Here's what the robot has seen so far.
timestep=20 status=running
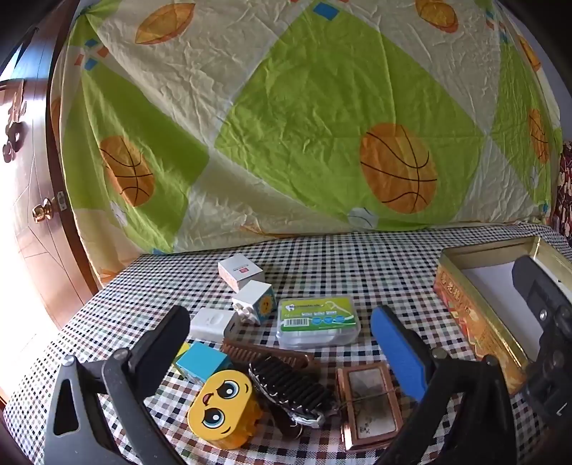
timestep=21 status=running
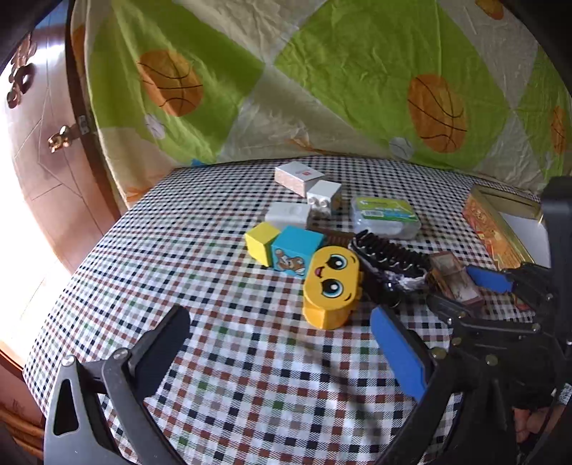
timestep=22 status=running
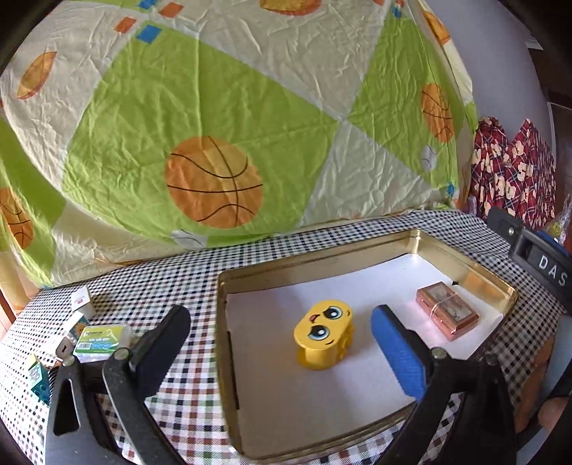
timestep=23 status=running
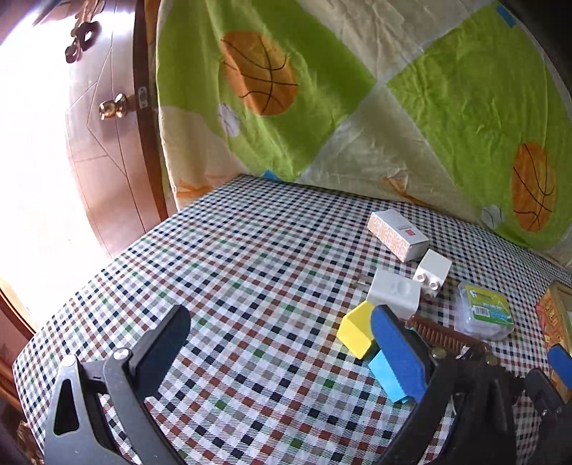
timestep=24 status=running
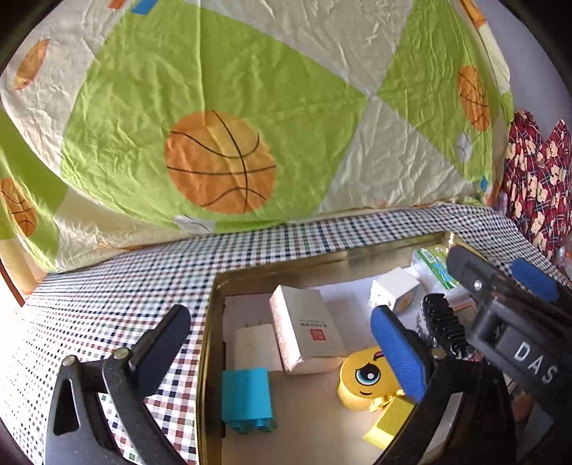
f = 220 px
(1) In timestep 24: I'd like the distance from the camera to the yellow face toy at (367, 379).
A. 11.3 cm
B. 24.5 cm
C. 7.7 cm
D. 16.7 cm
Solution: A. 11.3 cm
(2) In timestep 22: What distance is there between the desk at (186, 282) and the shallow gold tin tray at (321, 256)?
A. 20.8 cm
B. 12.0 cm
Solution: A. 20.8 cm
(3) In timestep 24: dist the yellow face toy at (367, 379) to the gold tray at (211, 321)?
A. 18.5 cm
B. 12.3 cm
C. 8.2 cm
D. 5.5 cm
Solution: B. 12.3 cm
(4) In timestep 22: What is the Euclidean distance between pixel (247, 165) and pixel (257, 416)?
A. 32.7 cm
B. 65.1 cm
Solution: A. 32.7 cm
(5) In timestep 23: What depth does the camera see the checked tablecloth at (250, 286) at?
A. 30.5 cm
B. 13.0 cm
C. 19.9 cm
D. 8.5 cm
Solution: C. 19.9 cm
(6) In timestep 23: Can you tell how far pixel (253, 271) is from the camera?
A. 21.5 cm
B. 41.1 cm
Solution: A. 21.5 cm
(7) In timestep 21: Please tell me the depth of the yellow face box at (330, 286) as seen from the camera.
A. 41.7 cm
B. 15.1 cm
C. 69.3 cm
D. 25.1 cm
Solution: B. 15.1 cm
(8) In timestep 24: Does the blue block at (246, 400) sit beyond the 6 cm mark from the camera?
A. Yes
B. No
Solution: A. Yes
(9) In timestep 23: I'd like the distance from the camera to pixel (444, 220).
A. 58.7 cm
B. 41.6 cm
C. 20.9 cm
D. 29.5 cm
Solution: D. 29.5 cm
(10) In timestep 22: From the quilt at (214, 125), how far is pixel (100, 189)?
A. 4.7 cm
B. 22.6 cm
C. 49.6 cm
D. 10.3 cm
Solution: B. 22.6 cm
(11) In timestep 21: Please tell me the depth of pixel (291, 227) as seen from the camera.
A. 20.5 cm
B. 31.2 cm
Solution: A. 20.5 cm
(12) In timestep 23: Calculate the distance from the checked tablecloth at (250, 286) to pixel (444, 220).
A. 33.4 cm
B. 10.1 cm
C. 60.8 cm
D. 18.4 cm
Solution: A. 33.4 cm
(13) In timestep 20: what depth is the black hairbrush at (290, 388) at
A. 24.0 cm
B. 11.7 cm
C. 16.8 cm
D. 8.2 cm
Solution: B. 11.7 cm
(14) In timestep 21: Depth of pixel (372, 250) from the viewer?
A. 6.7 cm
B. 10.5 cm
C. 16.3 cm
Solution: C. 16.3 cm
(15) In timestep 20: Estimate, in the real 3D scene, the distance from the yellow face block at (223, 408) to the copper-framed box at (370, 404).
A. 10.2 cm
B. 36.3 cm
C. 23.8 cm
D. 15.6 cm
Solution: A. 10.2 cm
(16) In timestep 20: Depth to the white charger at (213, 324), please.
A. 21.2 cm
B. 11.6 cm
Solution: A. 21.2 cm
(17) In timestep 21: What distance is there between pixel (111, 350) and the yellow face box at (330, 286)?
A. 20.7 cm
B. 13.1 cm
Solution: A. 20.7 cm
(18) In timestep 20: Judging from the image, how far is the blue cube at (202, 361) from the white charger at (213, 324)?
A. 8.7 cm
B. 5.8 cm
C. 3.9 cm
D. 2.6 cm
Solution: B. 5.8 cm
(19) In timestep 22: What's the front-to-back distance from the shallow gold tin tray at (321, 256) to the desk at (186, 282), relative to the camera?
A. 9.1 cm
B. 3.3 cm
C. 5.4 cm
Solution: C. 5.4 cm
